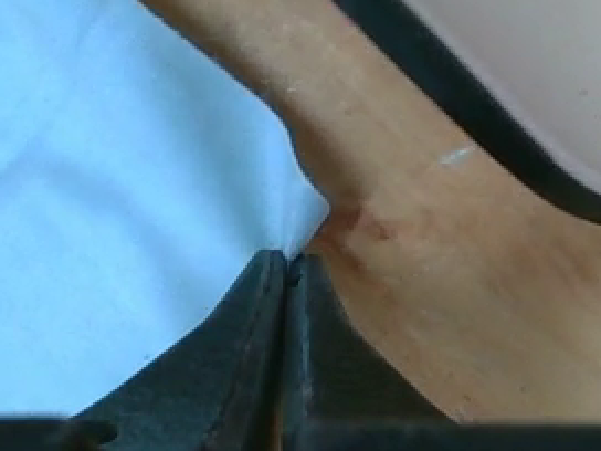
Prompt: the depth at pixel (12, 71)? Answer in a sentence.
Response: It's 16.4 cm away.

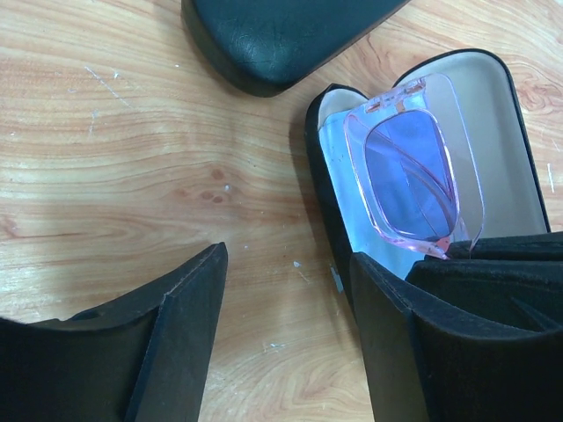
Prompt: the depth at pixel (416, 69)? Answer in a sentence.
Response: It's 17.0 cm away.

